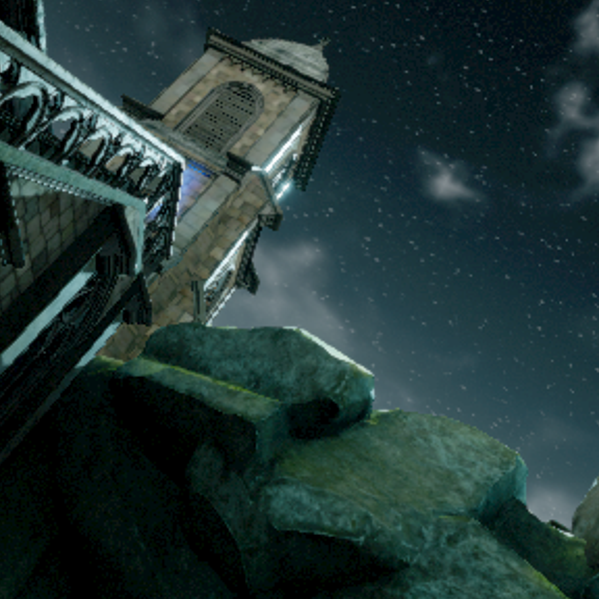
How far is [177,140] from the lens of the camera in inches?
846

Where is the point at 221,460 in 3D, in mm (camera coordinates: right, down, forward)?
(-1286, 2379, 10573)

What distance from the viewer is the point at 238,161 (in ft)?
67.7

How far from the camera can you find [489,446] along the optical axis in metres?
11.3

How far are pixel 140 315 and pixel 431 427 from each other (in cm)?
600

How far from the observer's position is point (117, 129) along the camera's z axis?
30.9 feet

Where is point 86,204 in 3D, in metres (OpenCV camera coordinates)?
(-3.41, -1.50, 10.08)

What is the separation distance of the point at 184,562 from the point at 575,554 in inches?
210

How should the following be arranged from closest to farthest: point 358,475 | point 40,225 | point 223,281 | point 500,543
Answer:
point 40,225
point 500,543
point 358,475
point 223,281

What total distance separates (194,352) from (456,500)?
4692mm

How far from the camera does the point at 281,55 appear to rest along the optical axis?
26.9m

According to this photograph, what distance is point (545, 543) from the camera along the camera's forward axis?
10.7 metres

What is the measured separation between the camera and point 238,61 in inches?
987

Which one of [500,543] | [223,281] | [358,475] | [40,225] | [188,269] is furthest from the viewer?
[223,281]

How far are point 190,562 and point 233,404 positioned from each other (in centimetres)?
240

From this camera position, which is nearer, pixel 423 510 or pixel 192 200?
pixel 423 510

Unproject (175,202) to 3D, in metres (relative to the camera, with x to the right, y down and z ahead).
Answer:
(-2.64, -2.05, 13.63)

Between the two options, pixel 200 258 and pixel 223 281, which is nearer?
pixel 200 258

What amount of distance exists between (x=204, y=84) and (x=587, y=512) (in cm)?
1851

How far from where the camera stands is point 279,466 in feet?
34.2

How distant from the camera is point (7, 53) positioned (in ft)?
19.7

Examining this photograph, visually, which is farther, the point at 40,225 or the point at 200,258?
the point at 200,258

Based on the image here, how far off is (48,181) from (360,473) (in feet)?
20.1
